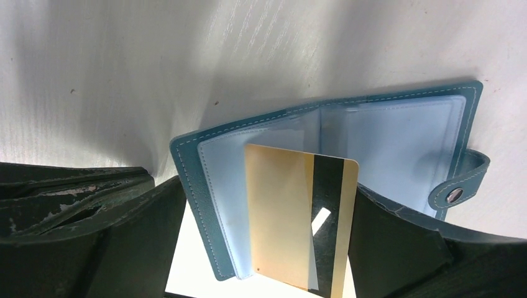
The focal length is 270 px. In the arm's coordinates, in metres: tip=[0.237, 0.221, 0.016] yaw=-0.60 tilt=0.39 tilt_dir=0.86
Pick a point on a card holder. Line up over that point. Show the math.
Card holder: pixel (401, 130)
Where the gripper would land: (259, 180)
Offset right in the image ≈ 0.075 m
Offset up in the image ≈ 0.029 m
Image right, in the arm's axes = (cos(yaw), sin(yaw)) = (cos(-0.60), sin(-0.60)) = (0.825, -0.565)
Image up, in the arm's axes = (-sin(yaw), cos(yaw)) = (0.565, 0.825)
Move = offset right * image right + offset up * image up = 0.075 * (0.825, -0.565) + 0.029 * (0.565, 0.825) = (0.078, -0.018) m
Target = tip + move = (0.237, 0.221) + (0.078, -0.018) = (0.315, 0.203) m
Distance to move = sqrt(0.078^2 + (-0.018)^2) = 0.080 m
Already lined up (within 0.02 m)? 0.080 >= 0.02, so no
